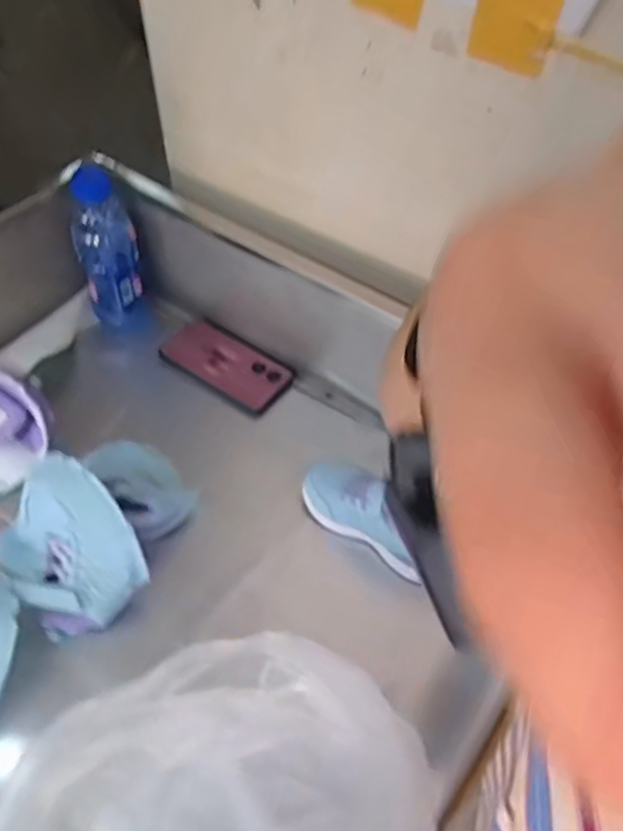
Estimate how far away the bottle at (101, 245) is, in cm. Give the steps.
Edges: (80, 164), (129, 318)
Physical span ≈ 19.6 cm
Span in the image = √((129 − 80)² + (318 − 164)²) = 162 px
Focal length ≈ 640 px
Distance from the camera = focal length × physical span / span in the image = 640 × 19.6 / 162 = 77.4 cm
